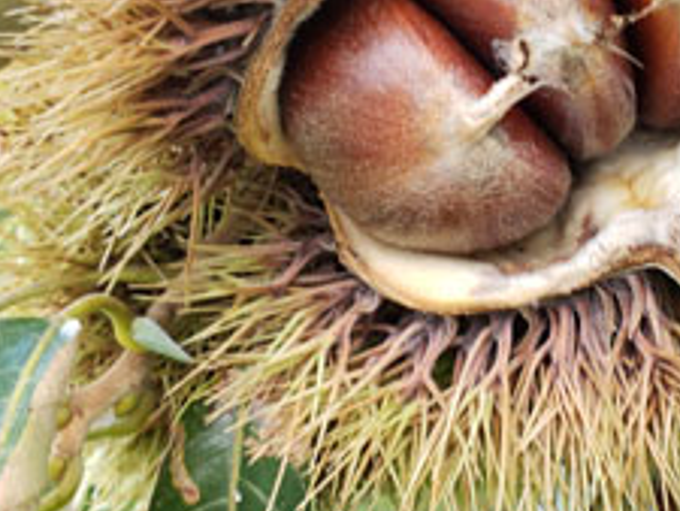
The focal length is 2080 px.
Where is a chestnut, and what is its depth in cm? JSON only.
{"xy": [415, 128], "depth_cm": 19.2}
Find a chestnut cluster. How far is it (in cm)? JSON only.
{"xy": [524, 40], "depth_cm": 19.2}
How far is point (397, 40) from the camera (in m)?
0.19
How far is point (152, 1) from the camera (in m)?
0.19
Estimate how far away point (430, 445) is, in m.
0.19
